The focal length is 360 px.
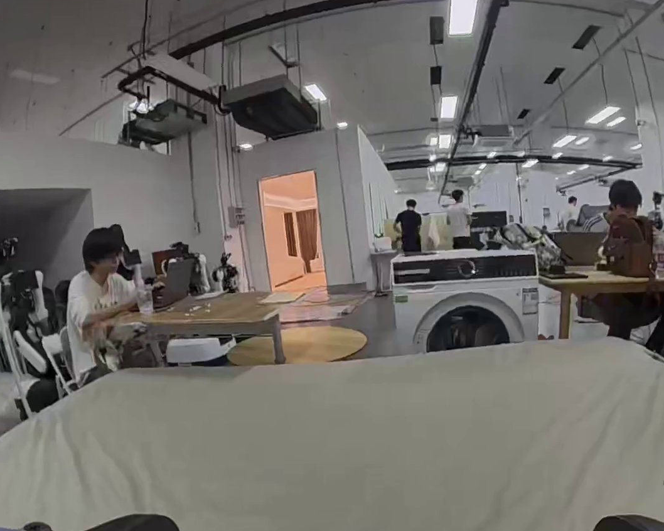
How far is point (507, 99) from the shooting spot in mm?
7424

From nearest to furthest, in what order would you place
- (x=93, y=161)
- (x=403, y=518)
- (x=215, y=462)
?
1. (x=403, y=518)
2. (x=215, y=462)
3. (x=93, y=161)

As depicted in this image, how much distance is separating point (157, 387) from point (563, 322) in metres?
1.544

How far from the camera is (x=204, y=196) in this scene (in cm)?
614.9

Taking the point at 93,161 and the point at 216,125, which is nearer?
the point at 93,161

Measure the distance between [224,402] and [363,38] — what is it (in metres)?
7.440

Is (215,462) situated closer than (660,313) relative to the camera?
Yes

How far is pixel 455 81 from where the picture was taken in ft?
24.618

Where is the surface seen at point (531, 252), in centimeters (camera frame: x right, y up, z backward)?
(77.1, 7.9, -125.5)

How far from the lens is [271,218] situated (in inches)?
269.96

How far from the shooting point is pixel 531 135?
7276 mm

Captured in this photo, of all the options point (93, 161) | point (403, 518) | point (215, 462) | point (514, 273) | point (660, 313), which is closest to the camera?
point (403, 518)

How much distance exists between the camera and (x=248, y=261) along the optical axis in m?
6.644

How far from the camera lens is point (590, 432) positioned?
0.454 m

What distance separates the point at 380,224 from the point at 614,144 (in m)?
5.842

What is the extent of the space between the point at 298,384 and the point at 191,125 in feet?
19.841

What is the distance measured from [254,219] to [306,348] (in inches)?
202.45

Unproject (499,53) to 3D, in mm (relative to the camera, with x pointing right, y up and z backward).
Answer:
(3386, 4907, -6548)

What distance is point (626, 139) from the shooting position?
19.985 feet

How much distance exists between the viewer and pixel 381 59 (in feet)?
23.577

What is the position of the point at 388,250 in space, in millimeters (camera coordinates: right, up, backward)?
(1016, 290, -6437)

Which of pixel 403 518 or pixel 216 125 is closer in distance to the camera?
pixel 403 518

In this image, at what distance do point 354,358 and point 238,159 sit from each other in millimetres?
5835
